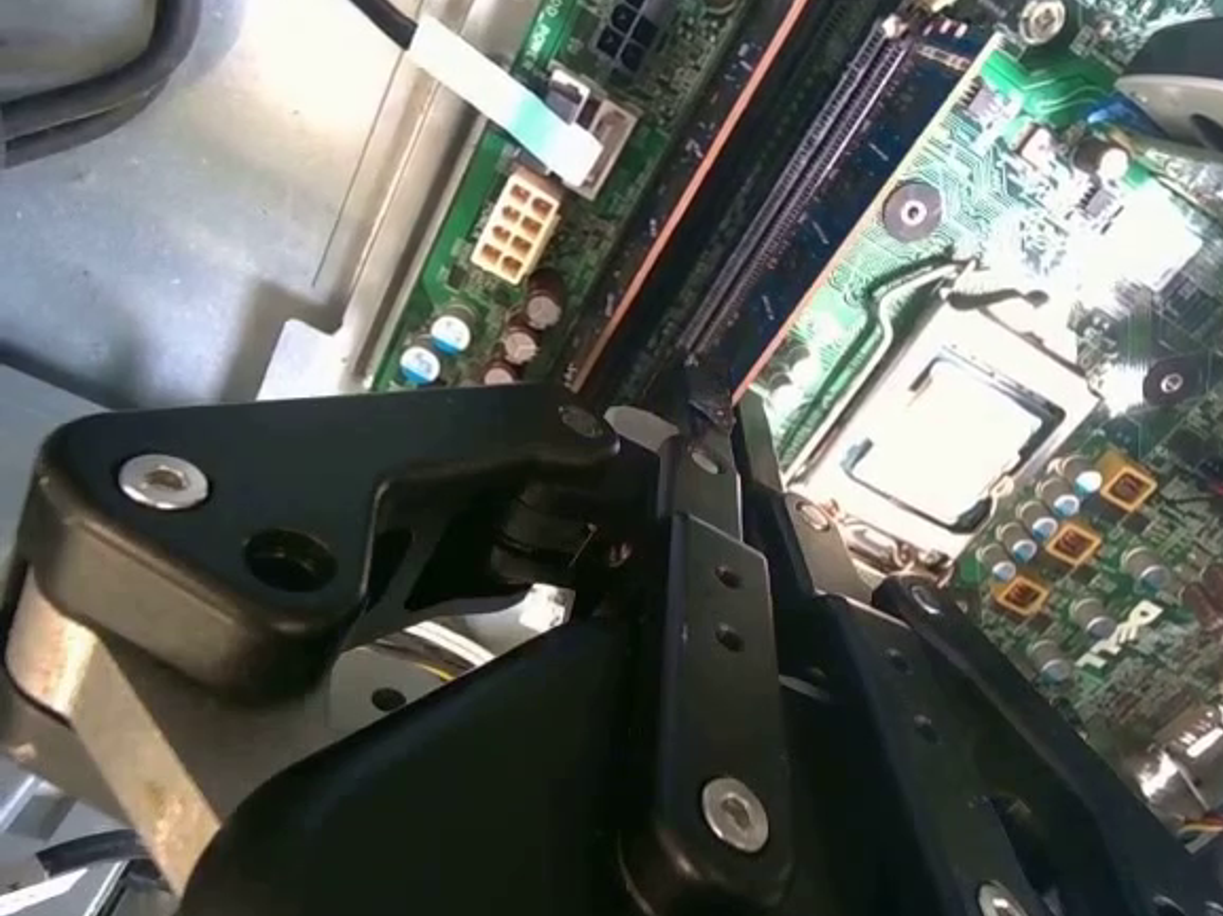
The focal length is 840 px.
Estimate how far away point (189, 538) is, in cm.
6.6
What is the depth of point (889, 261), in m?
0.172
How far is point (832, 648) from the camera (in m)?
0.094
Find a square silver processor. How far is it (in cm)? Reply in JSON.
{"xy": [970, 409], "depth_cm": 18.5}
